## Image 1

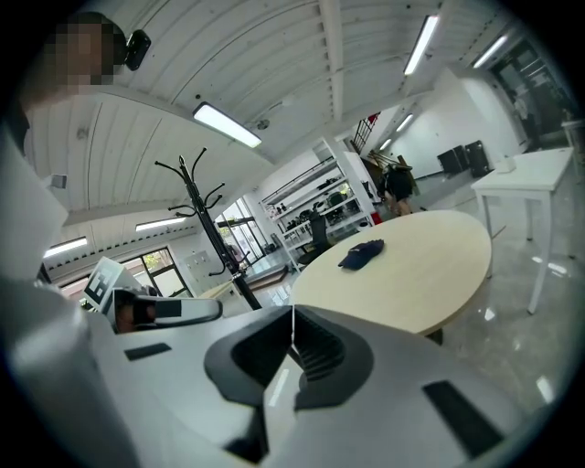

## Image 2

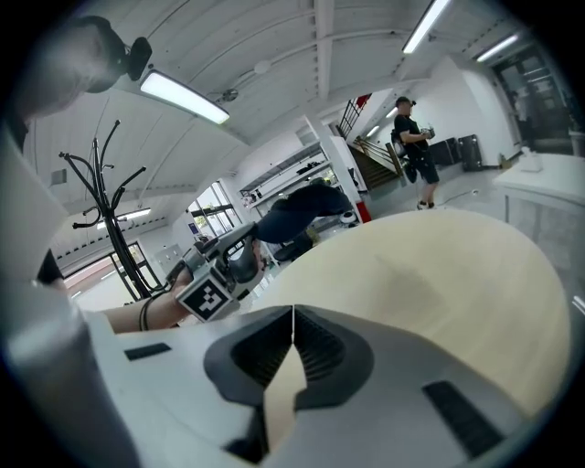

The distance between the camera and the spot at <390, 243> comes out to 0.47 m.
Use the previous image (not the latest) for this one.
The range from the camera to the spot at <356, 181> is 2.74 m.
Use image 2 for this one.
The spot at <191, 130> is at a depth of 1.52 m.
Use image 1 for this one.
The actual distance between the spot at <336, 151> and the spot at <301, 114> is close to 1.11 m.
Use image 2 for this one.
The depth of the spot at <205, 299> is 0.15 m.
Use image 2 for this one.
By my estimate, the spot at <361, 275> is 0.41 m from the camera.
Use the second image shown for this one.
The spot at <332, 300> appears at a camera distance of 0.38 m.
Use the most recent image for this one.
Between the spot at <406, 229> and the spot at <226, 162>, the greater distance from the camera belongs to the spot at <226, 162>.
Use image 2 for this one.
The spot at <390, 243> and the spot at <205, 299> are 0.59 m apart.
